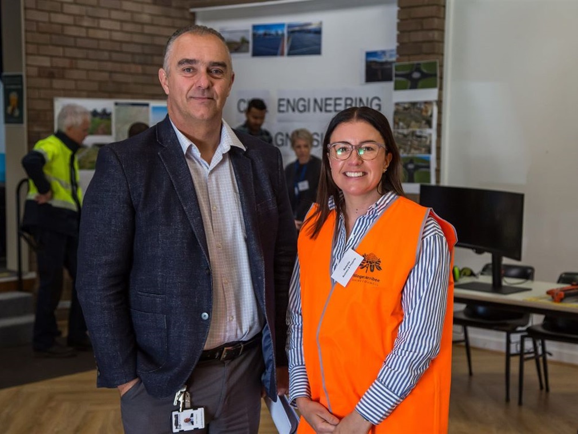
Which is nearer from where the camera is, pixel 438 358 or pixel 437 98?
pixel 438 358

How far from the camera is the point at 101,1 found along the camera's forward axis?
23.3ft

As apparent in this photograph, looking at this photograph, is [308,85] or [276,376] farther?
[308,85]

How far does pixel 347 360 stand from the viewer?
1914 millimetres

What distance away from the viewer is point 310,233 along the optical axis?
2.09 meters

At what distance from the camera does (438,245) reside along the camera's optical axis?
73.5 inches

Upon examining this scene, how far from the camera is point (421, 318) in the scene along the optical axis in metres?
1.85

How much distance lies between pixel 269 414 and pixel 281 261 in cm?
242

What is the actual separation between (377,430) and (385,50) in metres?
5.18

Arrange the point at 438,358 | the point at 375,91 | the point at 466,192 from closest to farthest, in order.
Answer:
the point at 438,358 < the point at 466,192 < the point at 375,91

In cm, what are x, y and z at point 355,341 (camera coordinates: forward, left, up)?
(190, -16, -31)

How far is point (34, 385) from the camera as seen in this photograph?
16.5 ft

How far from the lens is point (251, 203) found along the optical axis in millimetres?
2052

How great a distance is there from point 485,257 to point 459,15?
6.40 ft

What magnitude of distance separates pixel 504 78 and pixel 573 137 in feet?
2.36

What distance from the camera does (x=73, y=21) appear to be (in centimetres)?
694

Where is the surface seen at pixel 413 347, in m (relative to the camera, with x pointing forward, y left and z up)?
(1.85, -0.30, -0.31)

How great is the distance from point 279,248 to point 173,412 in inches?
21.9

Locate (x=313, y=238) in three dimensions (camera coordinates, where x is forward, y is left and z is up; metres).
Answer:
(2.07, -0.07, -0.06)

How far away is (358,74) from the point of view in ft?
22.5

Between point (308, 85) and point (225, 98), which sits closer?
point (225, 98)

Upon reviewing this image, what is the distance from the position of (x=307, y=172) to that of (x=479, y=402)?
2.39 m

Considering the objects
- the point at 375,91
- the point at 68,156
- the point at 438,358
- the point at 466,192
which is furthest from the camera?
the point at 375,91
